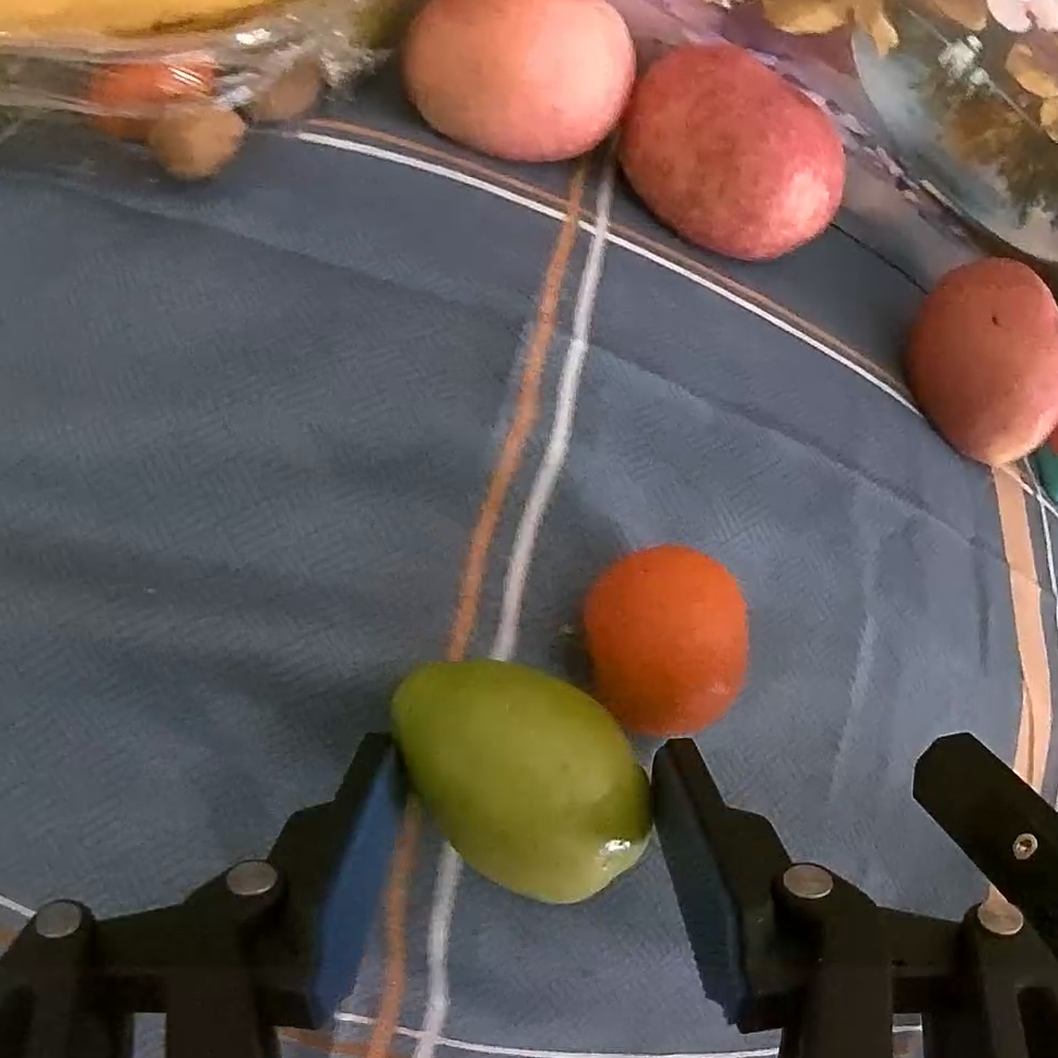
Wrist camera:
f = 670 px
For this photo, is the green fruit at pixel x=530, y=778 or the small orange at pixel x=663, y=621 closer to the camera?
Answer: the green fruit
will need to grip the green fruit at pixel x=530, y=778, how wide is it
Roughly is fine.
Answer: 34 mm
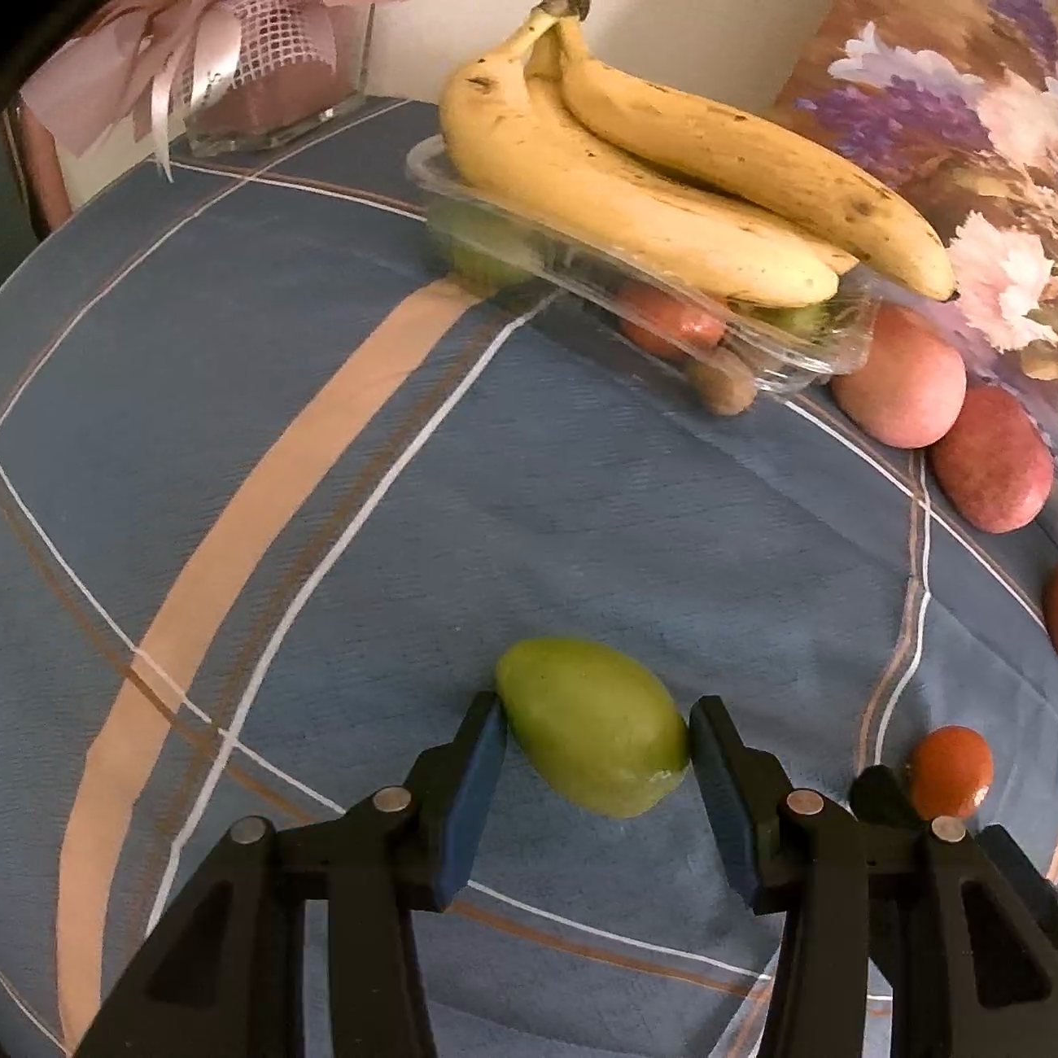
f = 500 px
For this photo, is the small orange at pixel x=951, y=766 or the green fruit at pixel x=594, y=721 closer to the camera?
Answer: the green fruit
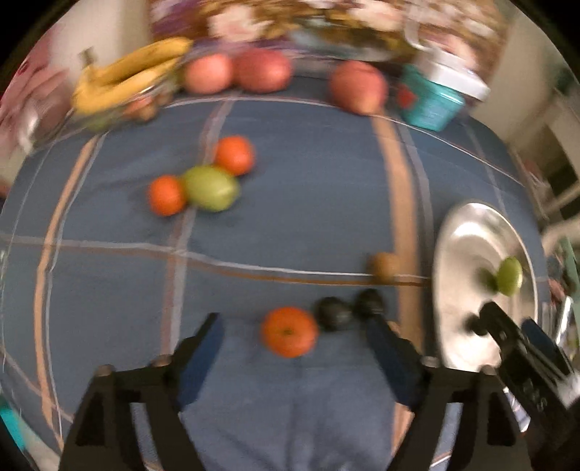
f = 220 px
For this photo, is the green fruit at pixel x=212, y=188 or the orange at pixel x=289, y=329 closer to the camera?
Answer: the orange
